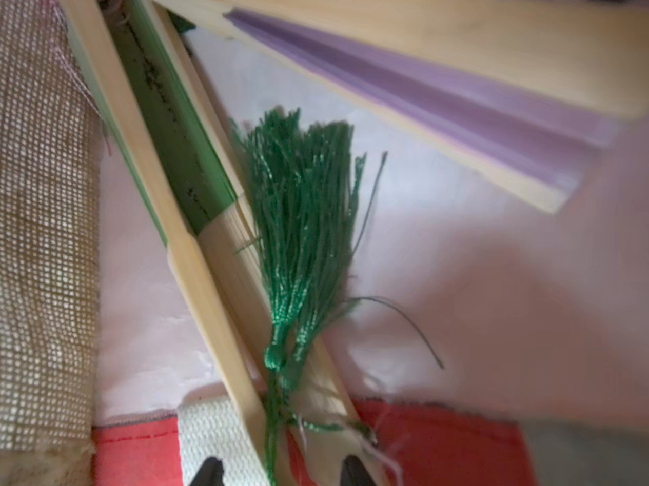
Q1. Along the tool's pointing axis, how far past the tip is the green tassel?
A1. The green tassel: 2.3 inches.

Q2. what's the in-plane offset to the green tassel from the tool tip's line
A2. 0.2 inches to the right and 2.4 inches up to line up with the green tassel.

